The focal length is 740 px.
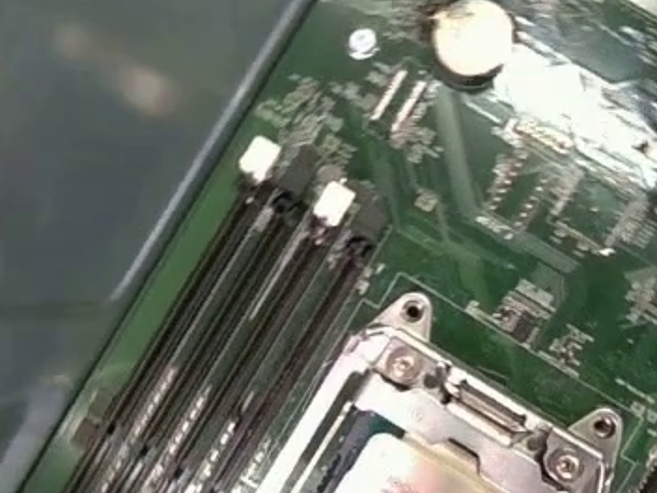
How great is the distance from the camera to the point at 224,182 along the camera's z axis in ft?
0.633

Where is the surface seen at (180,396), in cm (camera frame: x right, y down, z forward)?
(-3.8, 3.8, 18.9)

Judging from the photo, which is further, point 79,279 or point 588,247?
point 588,247

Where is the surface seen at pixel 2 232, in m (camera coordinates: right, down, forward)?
(-0.053, -0.002, 0.122)

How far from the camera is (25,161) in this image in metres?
0.117

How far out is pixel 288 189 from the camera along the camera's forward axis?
0.174m

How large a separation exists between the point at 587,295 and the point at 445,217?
41 millimetres

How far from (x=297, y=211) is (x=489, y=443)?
0.073 m

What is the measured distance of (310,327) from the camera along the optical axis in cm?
18.7

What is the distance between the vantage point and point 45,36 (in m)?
0.105

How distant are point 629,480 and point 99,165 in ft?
0.472

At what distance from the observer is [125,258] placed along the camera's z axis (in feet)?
0.587

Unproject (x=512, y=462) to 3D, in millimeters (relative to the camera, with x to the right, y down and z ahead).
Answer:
(45, 52, 176)

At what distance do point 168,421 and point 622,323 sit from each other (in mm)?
117

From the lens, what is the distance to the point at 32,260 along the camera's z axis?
0.449 feet

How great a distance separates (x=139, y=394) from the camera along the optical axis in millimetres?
190

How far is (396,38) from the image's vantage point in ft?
0.630

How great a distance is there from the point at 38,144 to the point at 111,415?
0.095m

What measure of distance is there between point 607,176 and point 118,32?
0.123m

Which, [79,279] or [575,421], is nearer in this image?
[79,279]
